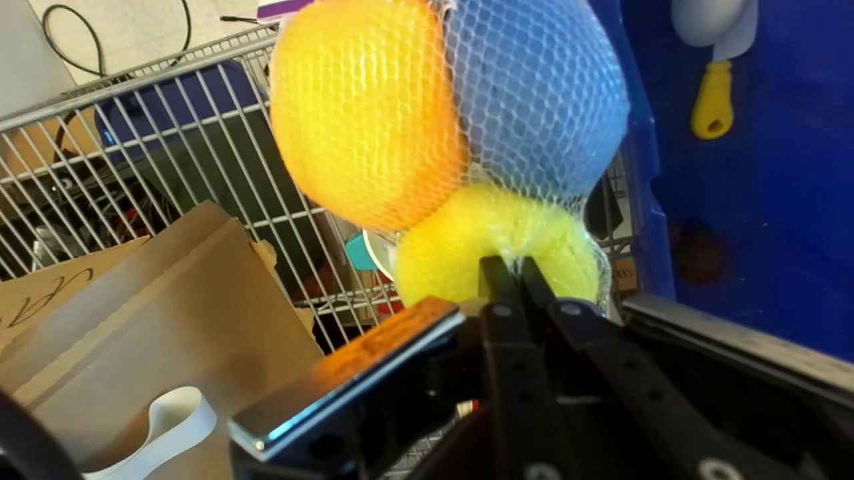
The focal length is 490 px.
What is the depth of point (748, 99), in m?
0.35
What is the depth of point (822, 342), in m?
0.35
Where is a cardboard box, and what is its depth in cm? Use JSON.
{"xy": [182, 319], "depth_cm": 40.0}
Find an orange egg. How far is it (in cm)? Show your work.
Location: (365, 124)
Opposite edges: (274, 133), (452, 94)
Size in pixels = sqrt((452 - 274)^2 + (133 - 94)^2) = 182 px
True size ≈ 6.1 cm
Depth = focal length * true size / size in pixels = 490 * 6.1 / 182 = 16.4 cm
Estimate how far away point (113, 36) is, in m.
1.07
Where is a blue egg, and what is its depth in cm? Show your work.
Location: (541, 97)
Opposite edges: (456, 101), (628, 101)
Size in pixels = 628 - 456 = 172 px
True size ≈ 5.5 cm
Depth = focal length * true size / size in pixels = 490 * 5.5 / 172 = 15.7 cm
